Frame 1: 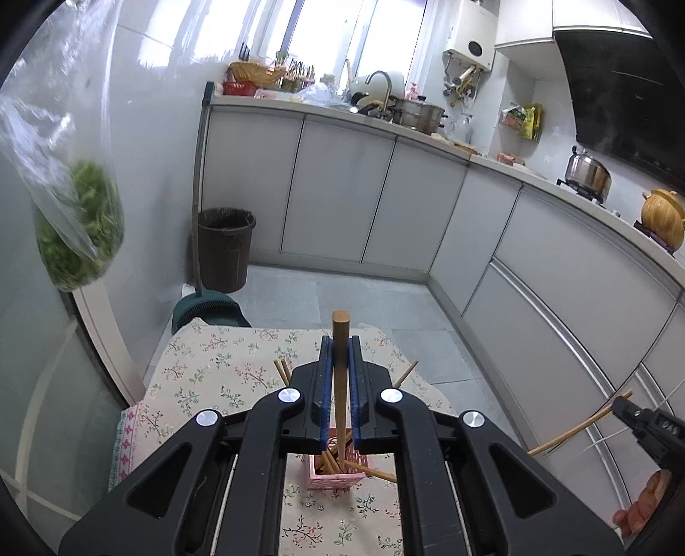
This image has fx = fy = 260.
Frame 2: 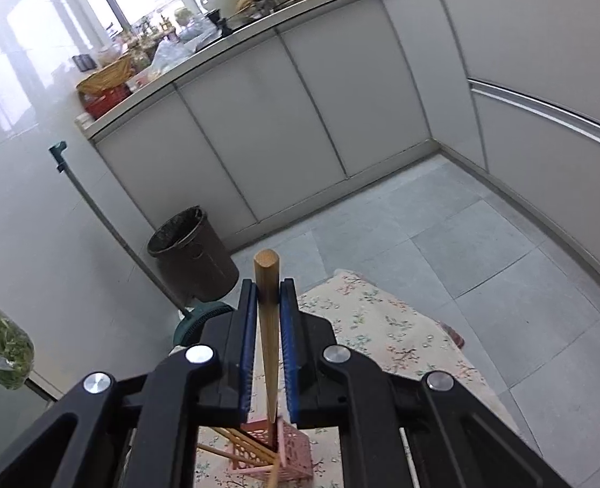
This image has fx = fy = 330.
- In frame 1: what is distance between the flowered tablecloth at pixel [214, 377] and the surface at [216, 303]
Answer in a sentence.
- Measured in 3D, the distance from the flowered tablecloth at pixel [214, 377] to the surface at [216, 303] is 19.1 in.
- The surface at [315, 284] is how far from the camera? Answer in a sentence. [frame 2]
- Looking through the camera, the surface at [315, 284] is about 43.0 in away.
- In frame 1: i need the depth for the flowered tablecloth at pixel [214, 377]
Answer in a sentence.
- The z-distance from the camera to the flowered tablecloth at pixel [214, 377] is 16.4 in.
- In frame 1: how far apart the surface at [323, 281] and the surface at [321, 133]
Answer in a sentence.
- The real-world distance between the surface at [323, 281] and the surface at [321, 133] is approximately 27.2 in.
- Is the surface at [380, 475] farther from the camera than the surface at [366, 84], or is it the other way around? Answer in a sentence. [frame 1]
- Of the surface at [380, 475] and the surface at [366, 84], the camera is farther from the surface at [366, 84].
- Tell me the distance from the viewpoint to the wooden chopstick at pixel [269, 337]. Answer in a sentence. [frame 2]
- Relative to the camera, the wooden chopstick at pixel [269, 337] sits at a depth of 5.4 in.
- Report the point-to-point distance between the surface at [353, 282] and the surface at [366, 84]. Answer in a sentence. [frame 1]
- A string stretched from the surface at [353, 282] to the surface at [366, 84] would measure 42.1 in.
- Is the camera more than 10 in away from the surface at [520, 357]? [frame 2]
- yep
